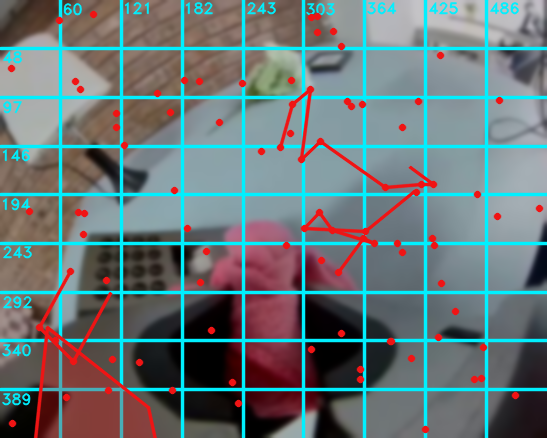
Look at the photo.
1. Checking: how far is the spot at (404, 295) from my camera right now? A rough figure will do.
12 cm
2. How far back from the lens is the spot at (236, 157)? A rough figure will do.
27 cm
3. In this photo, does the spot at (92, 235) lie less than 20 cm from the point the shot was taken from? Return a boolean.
true
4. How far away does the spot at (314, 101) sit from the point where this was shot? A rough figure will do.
29 cm
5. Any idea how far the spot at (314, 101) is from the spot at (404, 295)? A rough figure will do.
33 cm
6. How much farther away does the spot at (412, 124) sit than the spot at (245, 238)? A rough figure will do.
8 cm
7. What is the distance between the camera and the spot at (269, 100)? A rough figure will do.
35 cm
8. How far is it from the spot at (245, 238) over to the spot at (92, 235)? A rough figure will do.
12 cm
